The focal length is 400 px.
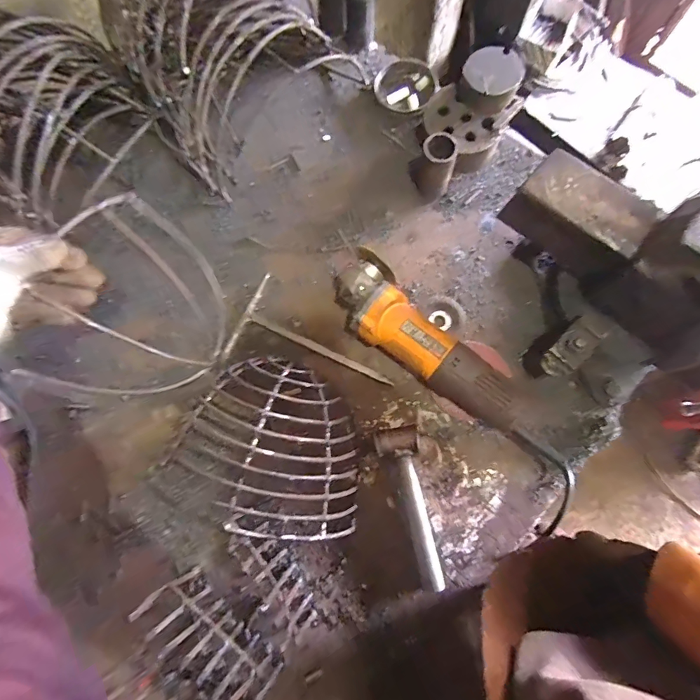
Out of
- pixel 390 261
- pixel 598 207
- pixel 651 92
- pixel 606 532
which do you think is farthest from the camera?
pixel 606 532

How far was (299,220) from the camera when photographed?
55.7 centimetres

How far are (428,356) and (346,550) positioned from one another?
244 mm

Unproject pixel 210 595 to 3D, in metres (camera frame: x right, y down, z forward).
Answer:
(-0.161, 0.283, 0.457)

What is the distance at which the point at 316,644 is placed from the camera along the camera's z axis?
1.431ft

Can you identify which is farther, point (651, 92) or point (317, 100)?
point (651, 92)

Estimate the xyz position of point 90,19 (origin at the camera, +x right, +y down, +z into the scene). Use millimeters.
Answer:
(-348, -444, 532)

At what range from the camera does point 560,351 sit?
442mm

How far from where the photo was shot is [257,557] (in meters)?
0.410

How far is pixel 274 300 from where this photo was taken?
0.531m

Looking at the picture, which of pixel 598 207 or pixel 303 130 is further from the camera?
pixel 303 130

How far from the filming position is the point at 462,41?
124.6cm

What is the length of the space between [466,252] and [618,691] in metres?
0.465

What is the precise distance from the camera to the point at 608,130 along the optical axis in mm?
1053

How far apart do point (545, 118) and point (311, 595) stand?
1.278m

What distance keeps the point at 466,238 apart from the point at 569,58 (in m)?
0.922

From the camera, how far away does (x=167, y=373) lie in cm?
51.2

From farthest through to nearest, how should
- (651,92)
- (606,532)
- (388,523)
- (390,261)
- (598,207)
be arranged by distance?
(606,532)
(651,92)
(390,261)
(388,523)
(598,207)

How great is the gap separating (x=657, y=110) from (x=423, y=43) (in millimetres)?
693

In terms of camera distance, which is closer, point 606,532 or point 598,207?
point 598,207

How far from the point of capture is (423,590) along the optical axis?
0.434 metres

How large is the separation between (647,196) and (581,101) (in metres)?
0.313

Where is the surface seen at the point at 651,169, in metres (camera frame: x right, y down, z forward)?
(0.792, -0.475, 1.041)
